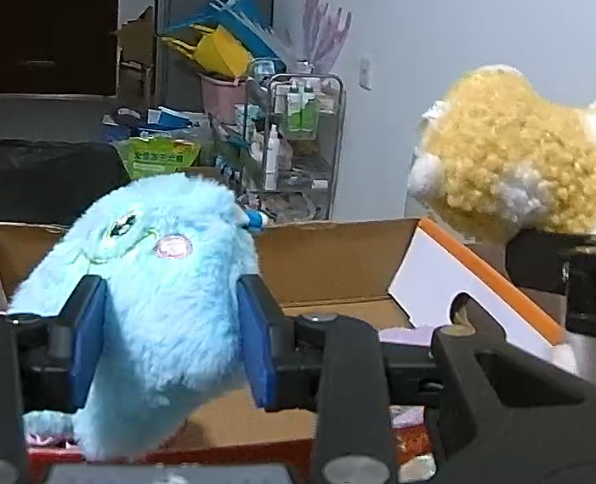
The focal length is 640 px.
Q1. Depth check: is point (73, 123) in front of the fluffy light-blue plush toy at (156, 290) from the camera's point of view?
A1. No

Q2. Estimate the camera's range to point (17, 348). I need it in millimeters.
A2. 98 millimeters

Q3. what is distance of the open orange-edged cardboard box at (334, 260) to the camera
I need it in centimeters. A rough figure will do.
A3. 49 centimeters

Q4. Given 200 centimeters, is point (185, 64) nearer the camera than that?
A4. No

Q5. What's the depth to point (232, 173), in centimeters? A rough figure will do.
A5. 240 centimeters

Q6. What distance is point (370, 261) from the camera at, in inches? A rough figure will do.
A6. 20 inches

